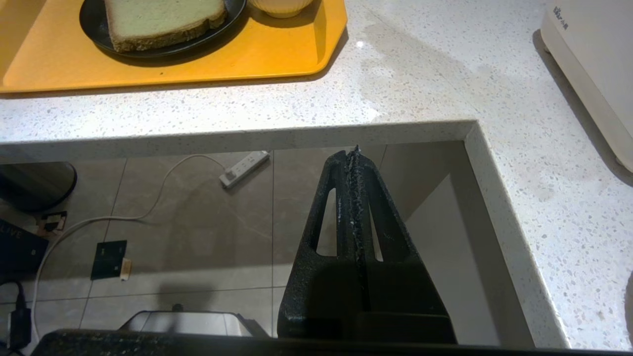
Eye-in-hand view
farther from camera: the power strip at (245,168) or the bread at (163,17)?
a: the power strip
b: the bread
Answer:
a
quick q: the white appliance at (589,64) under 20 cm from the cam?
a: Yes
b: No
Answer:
b
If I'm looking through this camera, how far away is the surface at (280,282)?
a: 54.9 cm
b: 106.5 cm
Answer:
b
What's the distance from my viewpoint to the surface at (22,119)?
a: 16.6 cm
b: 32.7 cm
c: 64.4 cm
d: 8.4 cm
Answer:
b
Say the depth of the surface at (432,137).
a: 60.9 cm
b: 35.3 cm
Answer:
b
